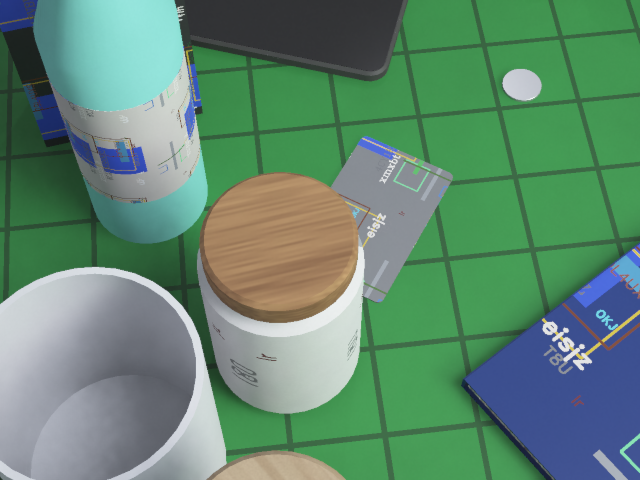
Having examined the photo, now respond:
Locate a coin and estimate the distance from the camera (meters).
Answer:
(521, 85), 0.629 meters

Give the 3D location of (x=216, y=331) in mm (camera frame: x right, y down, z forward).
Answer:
(-44, 39, 486)

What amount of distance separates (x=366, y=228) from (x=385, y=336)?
61mm

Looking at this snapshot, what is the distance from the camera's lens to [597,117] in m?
0.62

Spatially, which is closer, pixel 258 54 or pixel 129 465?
pixel 129 465

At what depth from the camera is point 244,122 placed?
2.035 feet

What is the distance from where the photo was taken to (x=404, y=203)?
0.59 meters

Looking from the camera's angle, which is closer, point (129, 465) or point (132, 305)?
point (132, 305)

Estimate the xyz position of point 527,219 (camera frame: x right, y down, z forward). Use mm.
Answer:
(107, -11, 589)

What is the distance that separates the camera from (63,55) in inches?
18.12

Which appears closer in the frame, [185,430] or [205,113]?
[185,430]

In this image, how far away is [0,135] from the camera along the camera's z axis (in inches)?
24.29

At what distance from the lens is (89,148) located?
0.51 meters

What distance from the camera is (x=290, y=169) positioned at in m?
0.60

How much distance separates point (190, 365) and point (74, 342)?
0.05 metres

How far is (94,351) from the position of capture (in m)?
0.52

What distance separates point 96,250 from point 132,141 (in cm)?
9.7

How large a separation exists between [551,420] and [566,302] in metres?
0.06
